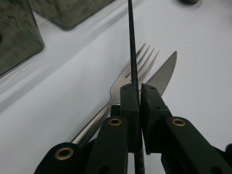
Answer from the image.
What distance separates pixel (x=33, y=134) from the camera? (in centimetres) 12.9 cm
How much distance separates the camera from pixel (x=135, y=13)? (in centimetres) 22.7 cm
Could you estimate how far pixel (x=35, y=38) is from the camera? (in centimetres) 15.9 cm
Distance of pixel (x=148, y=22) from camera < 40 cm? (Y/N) Y
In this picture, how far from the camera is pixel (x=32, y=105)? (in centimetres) 14.2 cm
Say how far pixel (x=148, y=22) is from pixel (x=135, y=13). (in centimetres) 2.6 cm
